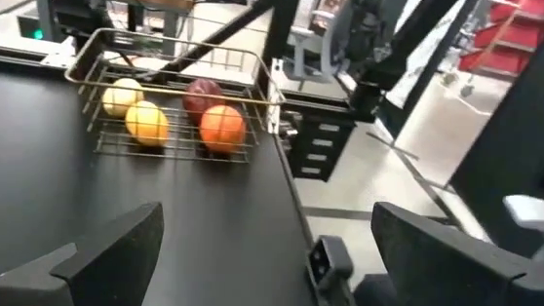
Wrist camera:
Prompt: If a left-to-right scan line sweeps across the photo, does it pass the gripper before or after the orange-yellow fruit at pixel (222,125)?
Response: After.

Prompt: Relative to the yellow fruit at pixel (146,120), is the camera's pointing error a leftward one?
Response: No.

